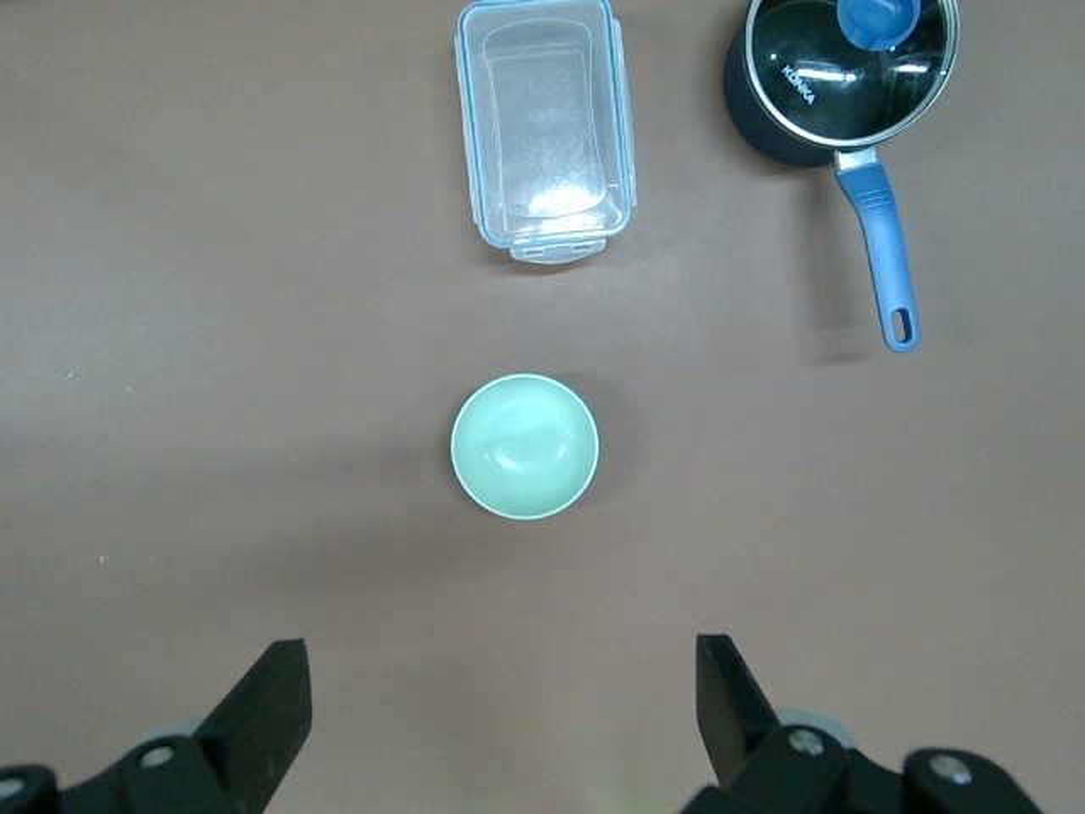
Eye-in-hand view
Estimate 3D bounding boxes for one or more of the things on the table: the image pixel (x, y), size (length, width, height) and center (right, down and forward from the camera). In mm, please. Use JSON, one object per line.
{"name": "mint green bowl", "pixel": [524, 446], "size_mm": [135, 135, 19], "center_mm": [-16, 38, 635]}

